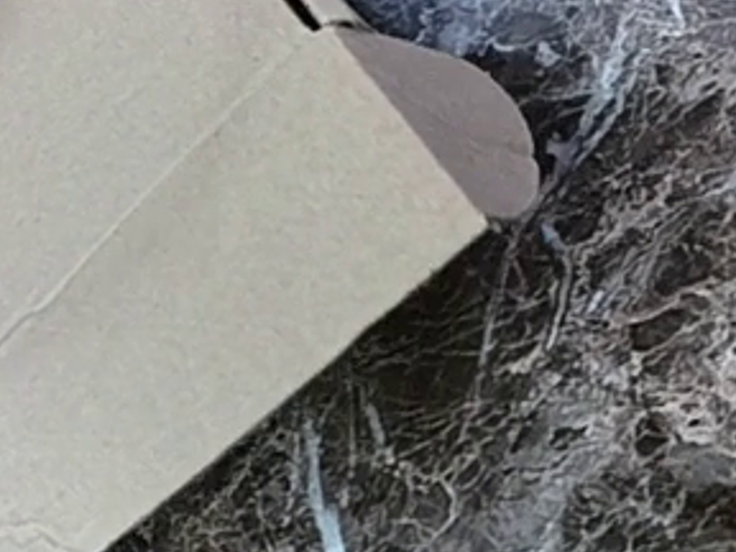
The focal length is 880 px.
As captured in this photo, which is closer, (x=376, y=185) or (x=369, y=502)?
(x=376, y=185)

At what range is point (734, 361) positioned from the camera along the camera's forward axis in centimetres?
15.0

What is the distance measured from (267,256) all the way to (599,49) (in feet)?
0.30

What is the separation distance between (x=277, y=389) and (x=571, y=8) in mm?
113

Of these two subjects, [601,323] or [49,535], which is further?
[601,323]

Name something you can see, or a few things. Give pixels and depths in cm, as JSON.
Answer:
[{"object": "box", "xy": [100, 269], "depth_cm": 15.3}]

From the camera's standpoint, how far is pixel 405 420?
181 millimetres

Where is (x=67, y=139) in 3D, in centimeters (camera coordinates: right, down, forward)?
(-6.1, -2.8, 16.9)

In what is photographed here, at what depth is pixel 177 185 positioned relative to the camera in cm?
14.8

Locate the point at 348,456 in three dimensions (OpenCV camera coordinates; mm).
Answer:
(-4, 39, 185)

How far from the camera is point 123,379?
0.466ft

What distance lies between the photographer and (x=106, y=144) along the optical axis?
0.530 feet

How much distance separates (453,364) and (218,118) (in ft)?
0.23

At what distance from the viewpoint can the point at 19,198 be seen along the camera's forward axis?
173 mm

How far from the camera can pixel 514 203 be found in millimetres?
135

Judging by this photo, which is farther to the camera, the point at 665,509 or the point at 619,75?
the point at 619,75

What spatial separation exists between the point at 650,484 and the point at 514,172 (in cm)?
6.2

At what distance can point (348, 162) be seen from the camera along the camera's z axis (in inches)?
5.12
